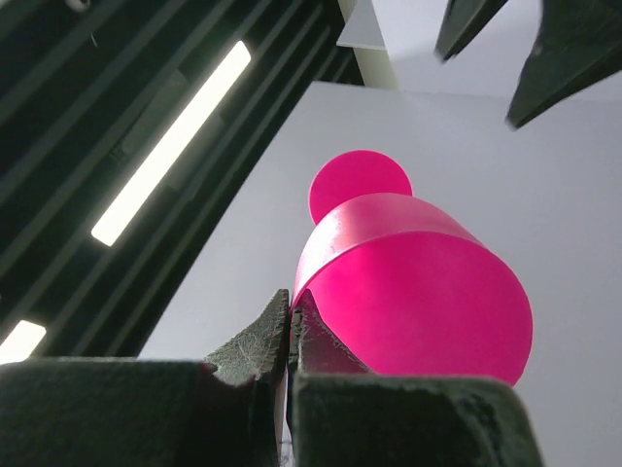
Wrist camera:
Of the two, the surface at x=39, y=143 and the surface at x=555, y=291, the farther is the surface at x=39, y=143.
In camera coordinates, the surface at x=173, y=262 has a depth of 186 centimetres.
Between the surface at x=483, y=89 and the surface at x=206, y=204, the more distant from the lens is the surface at x=206, y=204.
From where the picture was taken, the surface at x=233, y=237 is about 92 centimetres away.
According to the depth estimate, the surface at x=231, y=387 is 4 centimetres from the camera.
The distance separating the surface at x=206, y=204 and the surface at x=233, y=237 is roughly 117 centimetres.
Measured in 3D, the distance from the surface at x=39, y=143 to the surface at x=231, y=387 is 160 centimetres.
